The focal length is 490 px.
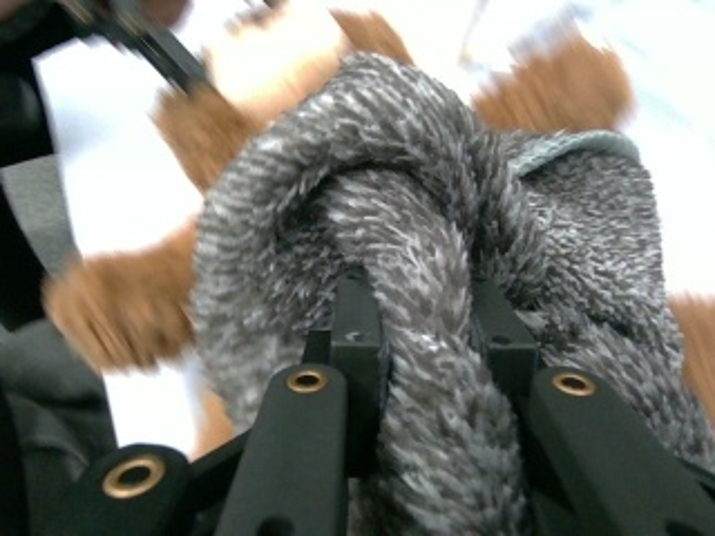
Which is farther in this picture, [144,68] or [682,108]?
[144,68]

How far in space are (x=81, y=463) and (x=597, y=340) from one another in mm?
313

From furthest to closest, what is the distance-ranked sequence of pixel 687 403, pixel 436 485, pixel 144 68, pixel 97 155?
pixel 144 68 > pixel 97 155 > pixel 687 403 > pixel 436 485

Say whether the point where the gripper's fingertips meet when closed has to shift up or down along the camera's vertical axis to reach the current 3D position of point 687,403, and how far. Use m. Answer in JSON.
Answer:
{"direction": "down", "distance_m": 0.019}

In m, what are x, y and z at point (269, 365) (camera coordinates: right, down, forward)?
(-0.017, 0.019, 0.094)

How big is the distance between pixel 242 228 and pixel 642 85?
335mm

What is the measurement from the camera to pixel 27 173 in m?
1.47

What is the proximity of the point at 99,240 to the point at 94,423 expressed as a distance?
0.14m

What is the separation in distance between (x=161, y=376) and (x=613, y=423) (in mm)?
237

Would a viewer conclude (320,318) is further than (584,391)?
Yes

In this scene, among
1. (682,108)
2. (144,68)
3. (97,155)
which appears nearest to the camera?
(682,108)

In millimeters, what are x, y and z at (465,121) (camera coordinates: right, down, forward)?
(21, -29, 96)

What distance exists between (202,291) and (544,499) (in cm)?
7.0

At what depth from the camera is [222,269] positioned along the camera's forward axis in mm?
95

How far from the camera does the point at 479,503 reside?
0.213 ft

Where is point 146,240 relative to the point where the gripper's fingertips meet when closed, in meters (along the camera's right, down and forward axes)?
(-0.146, -0.024, 0.201)

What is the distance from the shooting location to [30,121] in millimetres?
385

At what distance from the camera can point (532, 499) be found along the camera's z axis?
68 millimetres

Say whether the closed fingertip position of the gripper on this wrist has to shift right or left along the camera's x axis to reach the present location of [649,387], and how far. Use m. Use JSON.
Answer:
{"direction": "right", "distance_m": 0.045}

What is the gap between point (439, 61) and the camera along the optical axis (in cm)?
37.6

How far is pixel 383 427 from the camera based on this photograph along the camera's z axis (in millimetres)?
74

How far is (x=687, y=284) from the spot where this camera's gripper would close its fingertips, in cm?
19.4

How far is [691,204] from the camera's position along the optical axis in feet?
0.86

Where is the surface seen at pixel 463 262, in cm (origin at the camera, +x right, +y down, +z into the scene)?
(1.9, -0.1, 8.8)

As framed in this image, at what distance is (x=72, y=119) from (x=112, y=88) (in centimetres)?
4.5

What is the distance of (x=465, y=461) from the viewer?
0.07 metres
